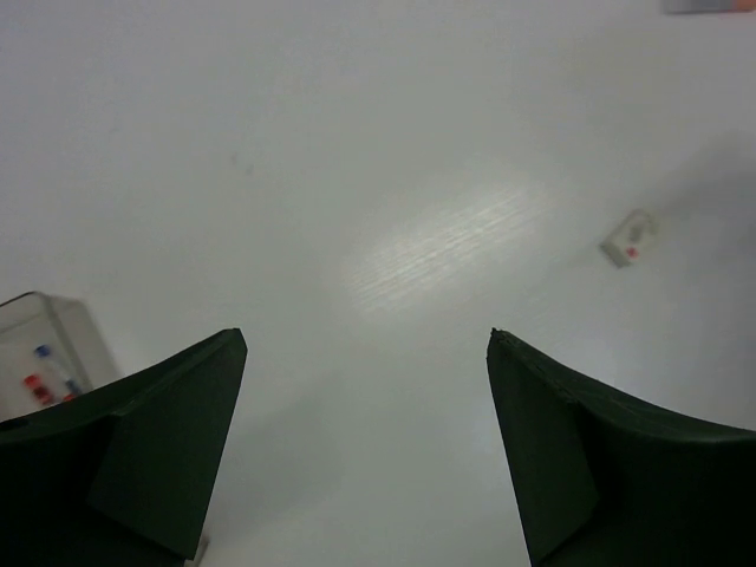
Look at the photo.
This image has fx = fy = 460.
- How far ahead, along the approach direction, is the whitish eraser at (627, 240) from the gripper fingers in centimeters? Just the number.
= 22.7
